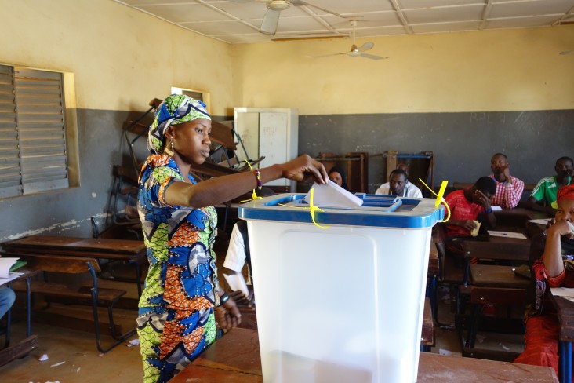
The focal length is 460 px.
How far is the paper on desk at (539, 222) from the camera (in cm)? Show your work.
Edge pixels: (527, 222), (550, 221)
Actual size ≈ 20.1 cm
Size in pixels = √((550 − 527)² + (222 − 221)²) = 23 px
Distance from the camera = focal length × actual size ÷ size in pixels = 460 × 20.1 ÷ 23 = 402.0 cm
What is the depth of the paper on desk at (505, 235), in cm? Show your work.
Edge pixels: (487, 232), (525, 236)
Actual size ≈ 32.8 cm
Size in pixels = √((525 − 487)² + (236 − 232)²) = 38 px
Distance from the camera = focal length × actual size ÷ size in pixels = 460 × 32.8 ÷ 38 = 397.1 cm
